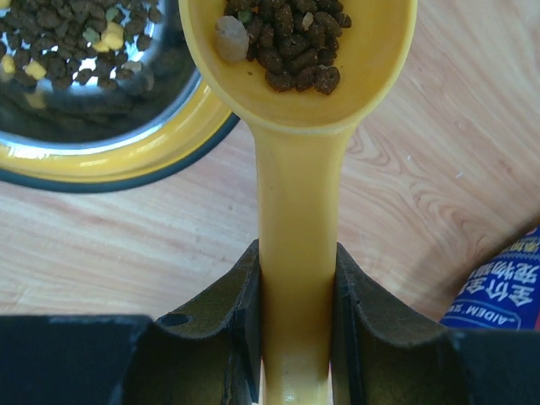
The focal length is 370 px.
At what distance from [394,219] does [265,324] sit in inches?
9.57

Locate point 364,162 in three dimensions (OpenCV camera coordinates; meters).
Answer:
(0.077, -0.032, 0.292)

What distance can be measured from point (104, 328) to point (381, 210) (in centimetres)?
30.6

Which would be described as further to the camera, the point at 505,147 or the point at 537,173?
the point at 537,173

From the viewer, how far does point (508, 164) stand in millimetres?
340

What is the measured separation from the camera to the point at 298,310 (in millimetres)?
111

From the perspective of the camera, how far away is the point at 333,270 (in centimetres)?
11.3

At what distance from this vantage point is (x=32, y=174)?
226 millimetres

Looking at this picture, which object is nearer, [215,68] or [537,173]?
[215,68]

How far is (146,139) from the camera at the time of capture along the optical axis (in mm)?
196

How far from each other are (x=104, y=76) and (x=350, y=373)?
0.20m

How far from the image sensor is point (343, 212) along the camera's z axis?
12.09 inches

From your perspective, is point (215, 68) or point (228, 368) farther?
point (215, 68)

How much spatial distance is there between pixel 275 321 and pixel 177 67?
14.8 cm

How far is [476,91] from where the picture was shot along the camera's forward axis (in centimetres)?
29.3

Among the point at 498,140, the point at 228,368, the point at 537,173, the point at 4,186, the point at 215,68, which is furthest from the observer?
the point at 537,173

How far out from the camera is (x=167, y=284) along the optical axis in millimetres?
288

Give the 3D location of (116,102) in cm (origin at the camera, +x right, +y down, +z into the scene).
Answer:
(-8.4, -5.5, 21.0)

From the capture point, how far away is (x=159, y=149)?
21.9cm

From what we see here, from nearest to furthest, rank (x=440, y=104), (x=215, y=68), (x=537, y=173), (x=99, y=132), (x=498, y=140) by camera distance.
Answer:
(x=215, y=68)
(x=99, y=132)
(x=440, y=104)
(x=498, y=140)
(x=537, y=173)

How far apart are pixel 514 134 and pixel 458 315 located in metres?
0.18

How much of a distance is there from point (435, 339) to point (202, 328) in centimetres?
4.6

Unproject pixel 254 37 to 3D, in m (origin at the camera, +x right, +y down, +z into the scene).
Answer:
(-0.004, -0.049, 0.109)
